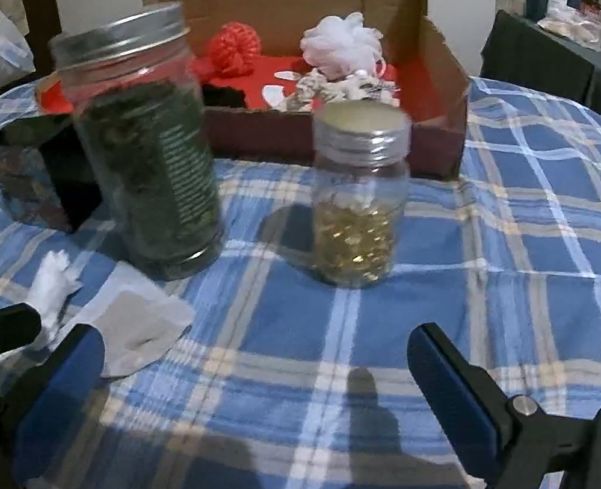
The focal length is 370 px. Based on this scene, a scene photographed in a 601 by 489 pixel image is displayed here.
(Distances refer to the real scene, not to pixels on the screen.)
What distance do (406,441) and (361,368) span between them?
0.037m

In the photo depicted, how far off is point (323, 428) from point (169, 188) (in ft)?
0.379

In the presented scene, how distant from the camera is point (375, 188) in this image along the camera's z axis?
146 millimetres

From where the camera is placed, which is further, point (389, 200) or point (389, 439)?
point (389, 200)

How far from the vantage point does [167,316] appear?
5.96 inches

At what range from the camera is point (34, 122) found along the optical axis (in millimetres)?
185

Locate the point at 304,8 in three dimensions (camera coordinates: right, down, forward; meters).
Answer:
(0.013, -0.294, 0.395)

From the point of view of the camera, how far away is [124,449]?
11.6 cm

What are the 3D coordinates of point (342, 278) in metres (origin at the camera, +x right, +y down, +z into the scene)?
(0.020, 0.016, 0.176)

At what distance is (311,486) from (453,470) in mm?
54

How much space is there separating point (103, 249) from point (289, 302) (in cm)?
11.5

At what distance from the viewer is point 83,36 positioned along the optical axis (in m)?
0.095

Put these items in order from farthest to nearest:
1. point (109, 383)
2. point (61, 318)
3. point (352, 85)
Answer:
point (352, 85)
point (61, 318)
point (109, 383)

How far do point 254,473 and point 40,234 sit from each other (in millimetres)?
203

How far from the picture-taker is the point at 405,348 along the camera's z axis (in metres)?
0.153

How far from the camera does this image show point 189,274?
184mm

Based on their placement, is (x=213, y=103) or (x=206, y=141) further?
(x=213, y=103)

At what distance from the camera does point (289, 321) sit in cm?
16.6

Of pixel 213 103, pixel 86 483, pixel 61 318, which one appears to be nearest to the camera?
pixel 86 483

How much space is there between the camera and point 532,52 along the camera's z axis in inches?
30.46

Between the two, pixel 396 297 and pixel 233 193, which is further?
pixel 233 193

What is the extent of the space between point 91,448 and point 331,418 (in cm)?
9.6

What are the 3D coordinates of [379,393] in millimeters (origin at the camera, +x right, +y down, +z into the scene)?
(33, 60, 139)
